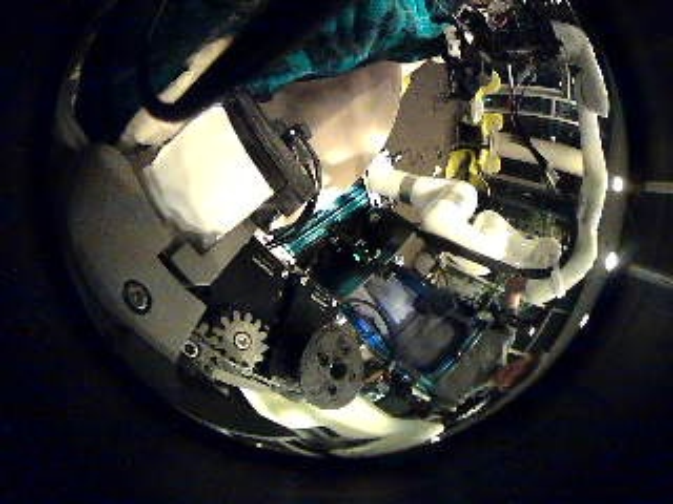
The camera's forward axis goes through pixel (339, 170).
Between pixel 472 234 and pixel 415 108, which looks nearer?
pixel 472 234

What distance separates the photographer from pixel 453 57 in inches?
8.13

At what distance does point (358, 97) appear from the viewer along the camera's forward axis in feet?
1.266

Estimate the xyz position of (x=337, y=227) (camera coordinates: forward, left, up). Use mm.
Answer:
(506, 5, -190)

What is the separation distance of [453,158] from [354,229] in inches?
104.83

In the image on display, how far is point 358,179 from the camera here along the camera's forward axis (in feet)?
1.712

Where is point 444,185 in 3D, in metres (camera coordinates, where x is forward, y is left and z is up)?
(0.352, -0.265, -0.040)

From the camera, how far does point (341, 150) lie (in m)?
0.389

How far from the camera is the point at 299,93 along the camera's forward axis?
1.014ft

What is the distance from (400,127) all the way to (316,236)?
1481 mm

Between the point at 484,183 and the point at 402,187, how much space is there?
2409 millimetres

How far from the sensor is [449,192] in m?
0.327

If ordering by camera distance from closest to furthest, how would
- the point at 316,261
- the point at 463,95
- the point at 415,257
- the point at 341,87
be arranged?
1. the point at 463,95
2. the point at 341,87
3. the point at 316,261
4. the point at 415,257

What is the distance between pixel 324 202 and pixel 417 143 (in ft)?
5.788

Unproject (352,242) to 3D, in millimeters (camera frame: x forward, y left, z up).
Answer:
(413, -37, -199)

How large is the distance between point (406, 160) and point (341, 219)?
1472 millimetres

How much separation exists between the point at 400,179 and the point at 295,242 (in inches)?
14.20

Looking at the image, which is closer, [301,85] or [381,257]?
[301,85]

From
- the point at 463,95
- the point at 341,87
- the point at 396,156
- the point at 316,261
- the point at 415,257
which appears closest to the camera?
the point at 463,95

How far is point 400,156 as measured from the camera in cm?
164.3

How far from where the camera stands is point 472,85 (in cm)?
21.5

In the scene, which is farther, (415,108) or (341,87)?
(415,108)

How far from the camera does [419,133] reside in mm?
1791
